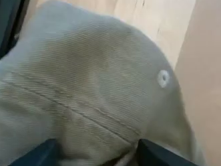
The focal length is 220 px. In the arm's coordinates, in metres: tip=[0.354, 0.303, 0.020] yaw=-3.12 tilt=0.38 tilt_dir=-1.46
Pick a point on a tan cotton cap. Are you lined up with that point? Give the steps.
Tan cotton cap: at (84, 102)
Spot straight below the gripper: (99, 147)
Error right in the image ≈ -0.007 m
Error up in the image ≈ 0.022 m
Image right, in the arm's axes = (cos(yaw), sin(yaw)) = (cos(-3.12), sin(-3.12)) = (-1.000, -0.022)
Image up, in the arm's axes = (-sin(yaw), cos(yaw)) = (0.022, -1.000)
Move = error right × image right + error up × image up = -0.007 × (-1.000, -0.022) + 0.022 × (0.022, -1.000) = (0.007, -0.022) m
Goal = tip + move = (0.354, 0.303) + (0.007, -0.022) = (0.361, 0.281) m
Length of the move = √(0.007² + (-0.022)²) = 0.023 m
Lined up (within 0.02 m)? 0.023 ≥ 0.02, so no
